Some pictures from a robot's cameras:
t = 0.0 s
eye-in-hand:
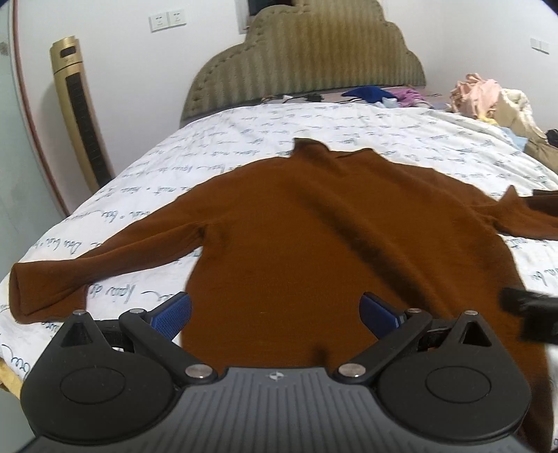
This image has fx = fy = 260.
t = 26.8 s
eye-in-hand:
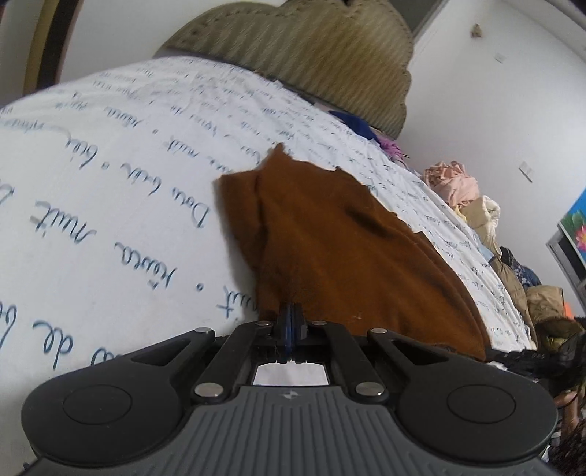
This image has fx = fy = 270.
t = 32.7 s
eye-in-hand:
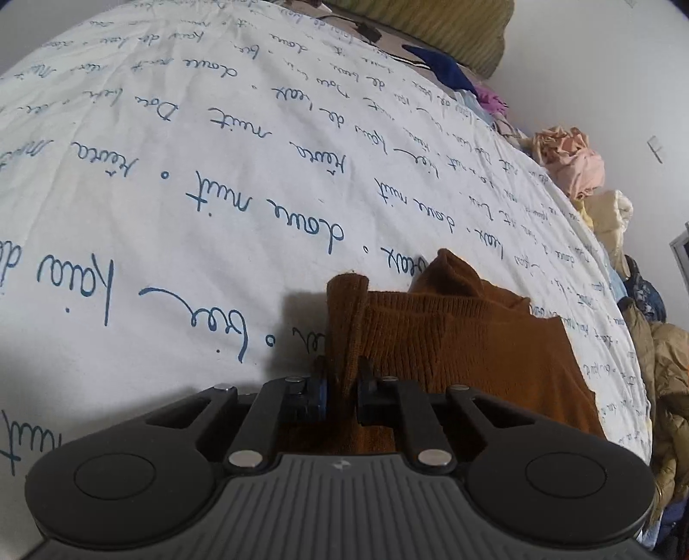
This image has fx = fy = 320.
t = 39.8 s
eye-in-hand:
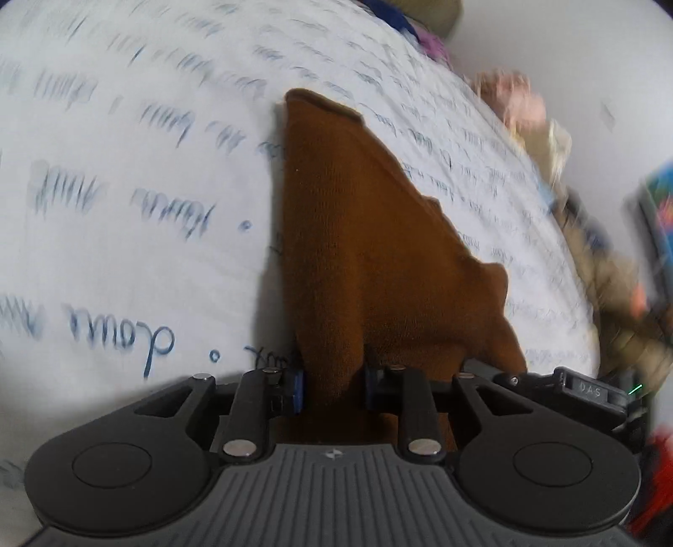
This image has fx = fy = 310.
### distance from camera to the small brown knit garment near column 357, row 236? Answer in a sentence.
Along the camera's viewing axis, the small brown knit garment near column 357, row 236 is 16.3 cm out.

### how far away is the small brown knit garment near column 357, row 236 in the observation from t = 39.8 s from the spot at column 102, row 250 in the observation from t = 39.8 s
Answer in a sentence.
distance from the spot at column 102, row 250 in the observation from t = 39.8 s to the small brown knit garment near column 357, row 236 in the observation from t = 39.8 s is roughly 12.6 cm

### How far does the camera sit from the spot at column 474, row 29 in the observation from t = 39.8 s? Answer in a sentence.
The spot at column 474, row 29 in the observation from t = 39.8 s is at a depth of 154.5 cm.

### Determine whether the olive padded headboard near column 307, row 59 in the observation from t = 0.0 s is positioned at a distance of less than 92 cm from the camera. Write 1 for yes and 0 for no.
0

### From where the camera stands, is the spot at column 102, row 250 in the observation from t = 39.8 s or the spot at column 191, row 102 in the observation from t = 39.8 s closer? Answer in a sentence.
Between the spot at column 102, row 250 in the observation from t = 39.8 s and the spot at column 191, row 102 in the observation from t = 39.8 s, the one more in the foreground is the spot at column 102, row 250 in the observation from t = 39.8 s.

